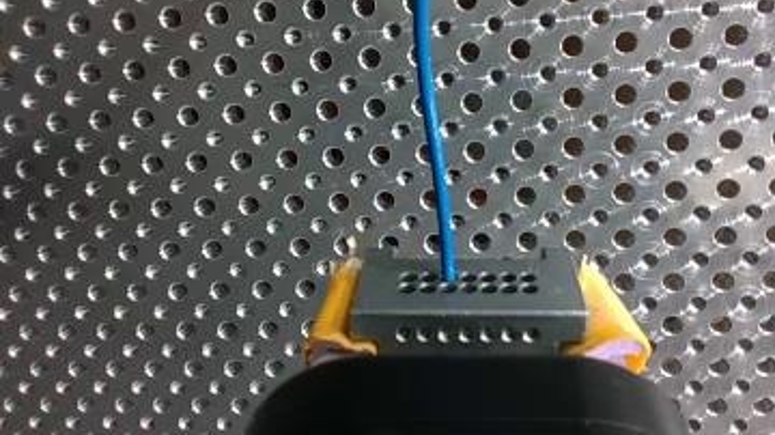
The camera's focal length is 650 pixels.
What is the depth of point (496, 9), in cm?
25.0
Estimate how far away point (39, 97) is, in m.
0.278
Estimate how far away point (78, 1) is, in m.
0.265
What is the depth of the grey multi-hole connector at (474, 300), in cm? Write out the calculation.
True size ≈ 4.0 cm
Opposite edges: (353, 302), (581, 300)
Size in pixels = sqrt((581 - 353)^2 + (302 - 300)^2) = 228 px
Distance from the camera = focal length * true size / size in pixels = 650 * 4.0 / 228 = 11.4 cm
